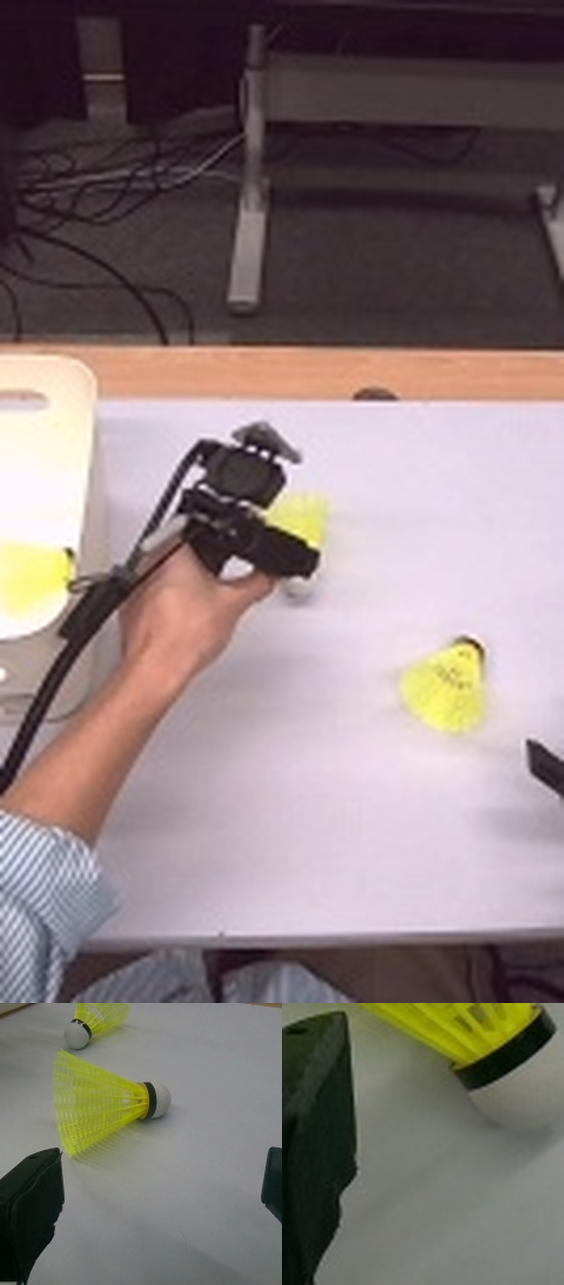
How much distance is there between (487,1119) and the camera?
0.537ft

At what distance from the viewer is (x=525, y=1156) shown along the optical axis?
163 millimetres

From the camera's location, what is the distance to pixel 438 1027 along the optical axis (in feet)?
0.46

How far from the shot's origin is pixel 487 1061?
5.49 inches

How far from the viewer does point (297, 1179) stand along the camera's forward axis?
0.08 metres

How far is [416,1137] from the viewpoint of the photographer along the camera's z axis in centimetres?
16.2

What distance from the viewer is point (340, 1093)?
0.330 ft

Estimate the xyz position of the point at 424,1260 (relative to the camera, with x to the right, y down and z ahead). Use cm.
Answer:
(0.1, 2.9, 15.9)

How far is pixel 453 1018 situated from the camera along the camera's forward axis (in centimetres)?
13.8

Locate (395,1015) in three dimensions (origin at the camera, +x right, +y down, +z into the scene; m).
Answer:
(-0.006, -0.028, 0.137)

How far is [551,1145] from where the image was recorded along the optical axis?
16.4 centimetres
